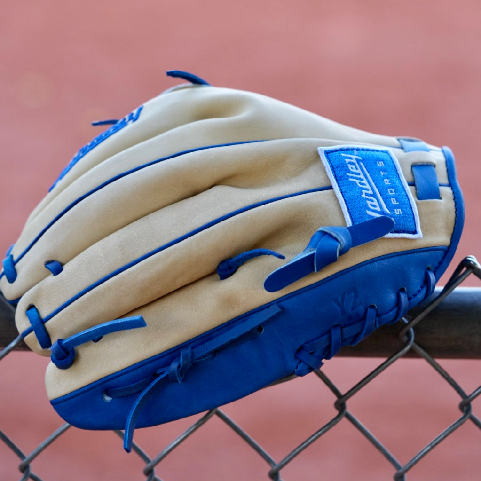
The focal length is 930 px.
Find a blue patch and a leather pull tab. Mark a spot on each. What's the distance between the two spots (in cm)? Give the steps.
Blue patch: at (371, 187), depth ≈ 54.9 cm
Leather pull tab: at (327, 250), depth ≈ 50.3 cm
Gap across the image ≈ 4.7 cm
Depth gap = 54.9 − 50.3 = 4.6 cm
Distance = √(gap across the image² + depth gap²) = √(4.7² + 4.6²) = 6.6 cm
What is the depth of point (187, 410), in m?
0.53
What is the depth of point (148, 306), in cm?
54.3
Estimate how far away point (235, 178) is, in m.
0.56
